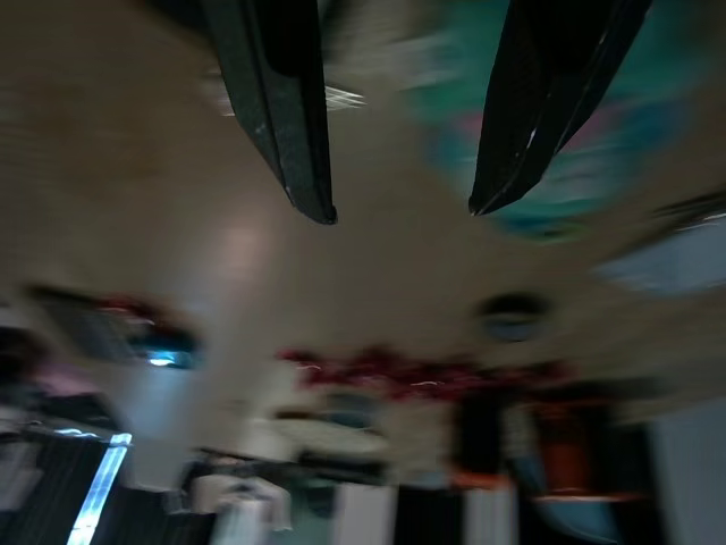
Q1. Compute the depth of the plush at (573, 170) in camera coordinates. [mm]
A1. 161 millimeters.

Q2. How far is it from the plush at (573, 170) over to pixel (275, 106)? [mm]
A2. 126 millimeters.

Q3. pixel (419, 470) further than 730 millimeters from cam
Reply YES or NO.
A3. YES.

